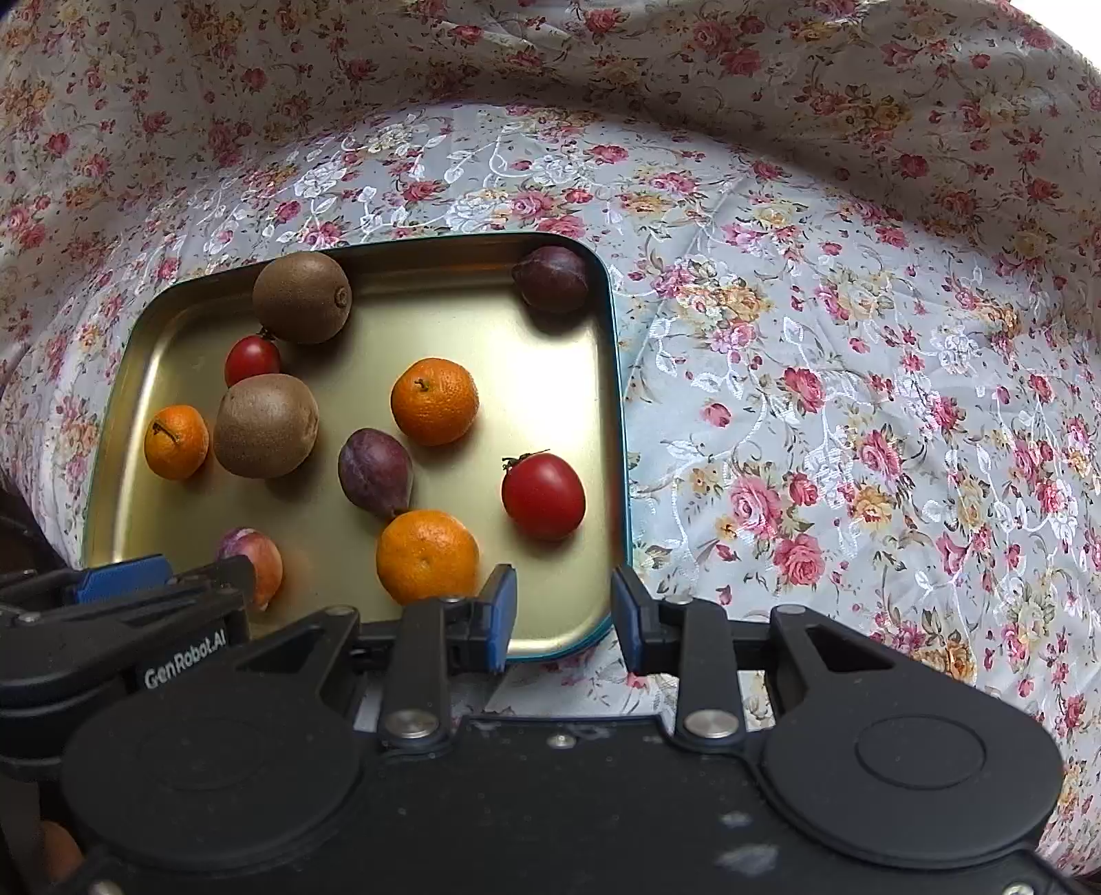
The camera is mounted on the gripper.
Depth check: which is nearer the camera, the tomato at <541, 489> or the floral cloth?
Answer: The tomato
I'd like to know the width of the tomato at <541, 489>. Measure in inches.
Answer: ~1.4 inches
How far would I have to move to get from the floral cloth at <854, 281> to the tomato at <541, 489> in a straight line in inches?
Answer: ~9.9 inches
